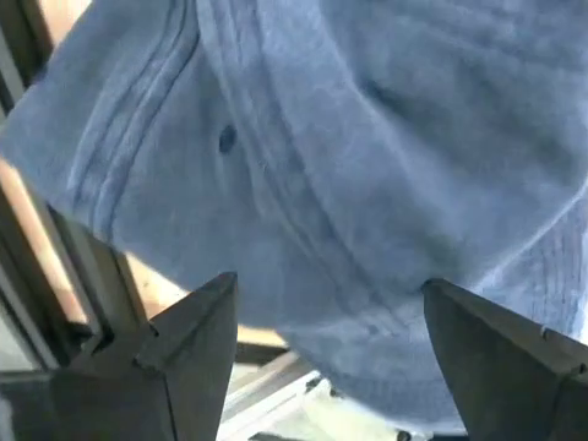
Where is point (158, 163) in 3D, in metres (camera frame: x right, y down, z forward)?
(-0.042, -0.018, 0.123)

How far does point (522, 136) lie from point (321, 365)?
0.325 ft

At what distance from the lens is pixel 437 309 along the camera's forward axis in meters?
0.096

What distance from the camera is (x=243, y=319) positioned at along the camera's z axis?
12.9 centimetres

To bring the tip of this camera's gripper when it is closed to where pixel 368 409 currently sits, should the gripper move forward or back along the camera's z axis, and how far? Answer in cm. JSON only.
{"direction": "forward", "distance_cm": 3.7}

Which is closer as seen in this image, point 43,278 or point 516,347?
point 516,347

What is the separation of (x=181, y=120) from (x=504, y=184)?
0.092 meters

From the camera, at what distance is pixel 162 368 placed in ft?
0.199

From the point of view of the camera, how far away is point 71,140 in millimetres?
124

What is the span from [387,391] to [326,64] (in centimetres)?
11.4

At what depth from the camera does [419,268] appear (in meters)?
0.110

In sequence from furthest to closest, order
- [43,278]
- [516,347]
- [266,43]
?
[43,278] → [266,43] → [516,347]

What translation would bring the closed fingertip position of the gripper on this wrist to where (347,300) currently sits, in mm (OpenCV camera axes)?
(4, 4, 8)

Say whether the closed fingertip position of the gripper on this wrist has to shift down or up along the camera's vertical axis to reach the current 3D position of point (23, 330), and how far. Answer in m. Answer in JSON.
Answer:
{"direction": "down", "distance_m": 0.040}

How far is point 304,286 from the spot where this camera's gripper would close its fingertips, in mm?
14

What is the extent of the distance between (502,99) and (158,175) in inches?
3.90

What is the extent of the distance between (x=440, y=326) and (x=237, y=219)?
65mm

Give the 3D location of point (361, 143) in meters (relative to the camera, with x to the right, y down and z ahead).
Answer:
(0.018, -0.020, 0.105)

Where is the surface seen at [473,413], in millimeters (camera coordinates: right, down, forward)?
(38, 40, 81)

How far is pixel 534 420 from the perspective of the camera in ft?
0.207

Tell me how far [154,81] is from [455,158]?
8.7cm

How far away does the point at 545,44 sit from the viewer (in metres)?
0.091

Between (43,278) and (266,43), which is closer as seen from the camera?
(266,43)

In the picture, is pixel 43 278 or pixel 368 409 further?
pixel 43 278

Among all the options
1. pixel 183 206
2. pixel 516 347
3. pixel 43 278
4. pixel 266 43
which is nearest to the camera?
pixel 516 347

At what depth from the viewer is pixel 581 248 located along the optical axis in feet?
0.427

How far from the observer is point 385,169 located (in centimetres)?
10.5
